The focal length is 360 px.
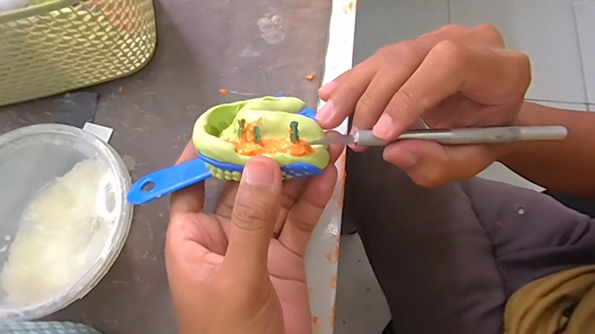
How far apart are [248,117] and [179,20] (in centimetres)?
15.2

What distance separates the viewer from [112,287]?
8.92 inches

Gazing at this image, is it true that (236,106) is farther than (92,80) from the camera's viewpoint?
No

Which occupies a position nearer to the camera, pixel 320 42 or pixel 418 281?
pixel 320 42

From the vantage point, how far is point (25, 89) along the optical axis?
256mm

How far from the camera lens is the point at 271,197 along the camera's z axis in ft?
0.53

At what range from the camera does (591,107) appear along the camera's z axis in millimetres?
1038

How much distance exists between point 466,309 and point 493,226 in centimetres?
12.7

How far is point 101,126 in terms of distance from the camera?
0.26 meters

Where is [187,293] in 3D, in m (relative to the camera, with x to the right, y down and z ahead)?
(-0.049, 0.057, 0.166)

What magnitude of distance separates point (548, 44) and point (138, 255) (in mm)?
1347

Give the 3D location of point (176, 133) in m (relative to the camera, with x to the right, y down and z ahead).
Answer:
(-0.084, -0.024, 0.257)

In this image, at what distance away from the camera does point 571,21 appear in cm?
112.5

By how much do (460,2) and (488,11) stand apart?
9.4cm

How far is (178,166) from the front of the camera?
0.666 feet

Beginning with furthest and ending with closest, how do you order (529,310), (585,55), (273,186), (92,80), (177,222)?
(585,55) > (529,310) > (92,80) > (177,222) > (273,186)

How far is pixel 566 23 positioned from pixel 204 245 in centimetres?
139.0

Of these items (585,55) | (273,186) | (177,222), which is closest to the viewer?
(273,186)

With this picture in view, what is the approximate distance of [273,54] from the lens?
0.27 m

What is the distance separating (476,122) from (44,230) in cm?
23.6

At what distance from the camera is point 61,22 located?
0.20 meters

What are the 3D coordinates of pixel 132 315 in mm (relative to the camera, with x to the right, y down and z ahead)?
(-98, 88, 221)

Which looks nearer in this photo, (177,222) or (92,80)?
(177,222)
